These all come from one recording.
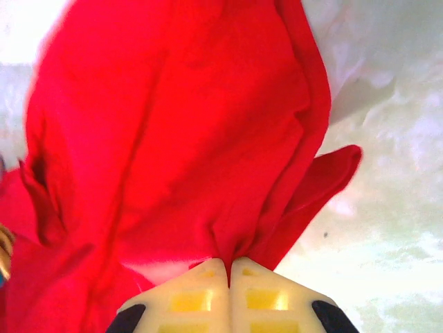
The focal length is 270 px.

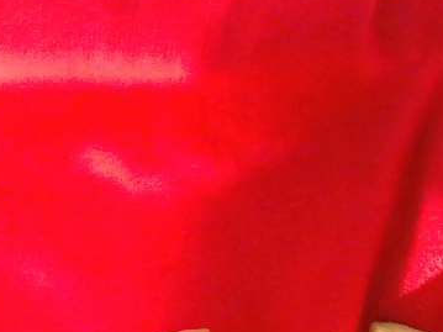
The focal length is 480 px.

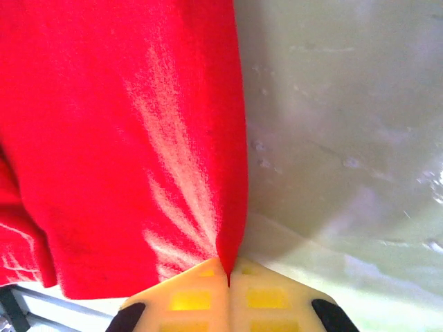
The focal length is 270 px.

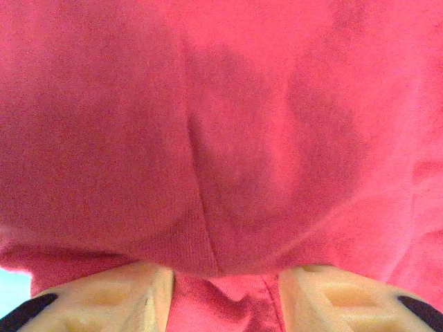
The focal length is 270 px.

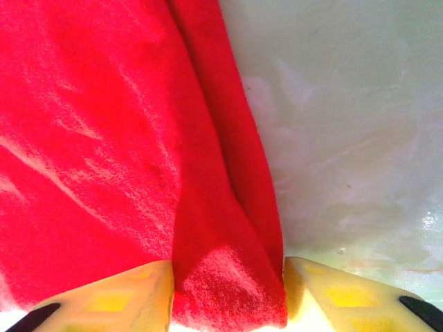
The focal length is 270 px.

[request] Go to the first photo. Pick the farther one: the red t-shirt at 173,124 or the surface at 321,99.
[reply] The red t-shirt at 173,124
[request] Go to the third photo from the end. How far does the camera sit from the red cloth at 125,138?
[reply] 10.3 cm
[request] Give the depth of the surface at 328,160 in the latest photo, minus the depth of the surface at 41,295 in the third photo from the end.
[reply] -12.9 cm
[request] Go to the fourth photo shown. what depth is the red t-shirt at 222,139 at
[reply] 7.1 cm
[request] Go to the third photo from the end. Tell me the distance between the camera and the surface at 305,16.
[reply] 6.8 cm
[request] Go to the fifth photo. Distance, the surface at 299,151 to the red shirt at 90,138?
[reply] 7.3 cm
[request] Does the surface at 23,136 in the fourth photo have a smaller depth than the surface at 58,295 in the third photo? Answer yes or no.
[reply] Yes
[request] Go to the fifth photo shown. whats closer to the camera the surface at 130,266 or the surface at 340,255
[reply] The surface at 340,255
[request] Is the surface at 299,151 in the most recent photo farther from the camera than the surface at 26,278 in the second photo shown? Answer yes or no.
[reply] No
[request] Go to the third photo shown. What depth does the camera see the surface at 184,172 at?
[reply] 9.6 cm
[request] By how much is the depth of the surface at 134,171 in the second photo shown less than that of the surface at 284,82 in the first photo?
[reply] 10.9 cm
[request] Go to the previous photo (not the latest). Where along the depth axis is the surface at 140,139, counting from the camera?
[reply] 7.0 cm
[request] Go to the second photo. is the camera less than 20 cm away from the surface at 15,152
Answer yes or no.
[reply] Yes
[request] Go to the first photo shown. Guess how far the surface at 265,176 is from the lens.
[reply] 19.7 cm
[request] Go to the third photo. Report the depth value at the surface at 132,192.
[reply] 11.3 cm
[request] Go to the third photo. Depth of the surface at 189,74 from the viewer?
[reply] 8.1 cm
